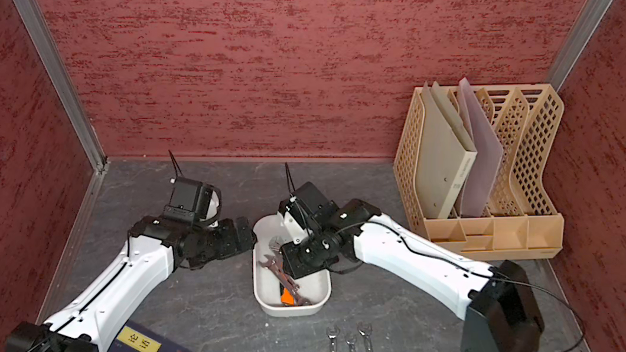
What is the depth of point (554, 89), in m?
1.02
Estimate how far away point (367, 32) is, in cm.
96.0
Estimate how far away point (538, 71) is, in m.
1.04
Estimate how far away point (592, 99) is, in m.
0.94
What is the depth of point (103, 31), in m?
0.97
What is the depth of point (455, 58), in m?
1.02
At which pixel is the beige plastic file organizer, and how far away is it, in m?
(520, 218), 0.995 m
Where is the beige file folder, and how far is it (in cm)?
(446, 162), 86.5 cm
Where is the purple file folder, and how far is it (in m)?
(476, 194), 1.008 m
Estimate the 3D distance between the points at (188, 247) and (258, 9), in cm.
56.2
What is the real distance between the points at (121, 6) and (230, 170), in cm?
48.4
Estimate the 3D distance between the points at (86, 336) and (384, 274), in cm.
71.1
